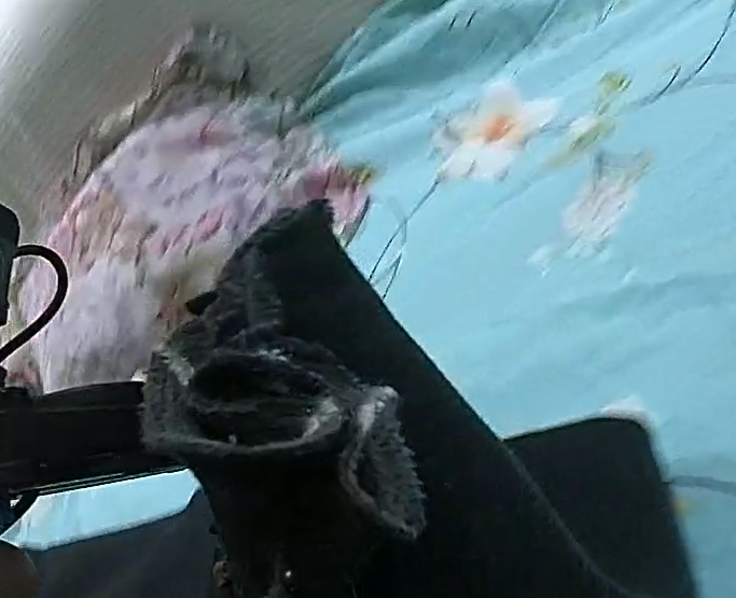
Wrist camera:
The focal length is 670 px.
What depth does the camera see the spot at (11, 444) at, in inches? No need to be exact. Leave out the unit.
4
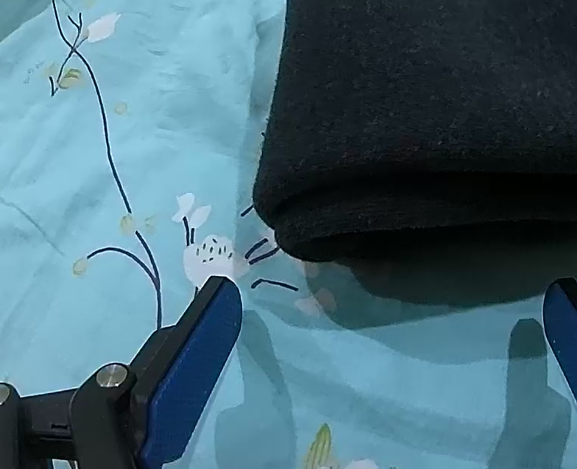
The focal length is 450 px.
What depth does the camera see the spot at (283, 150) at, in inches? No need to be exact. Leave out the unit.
4
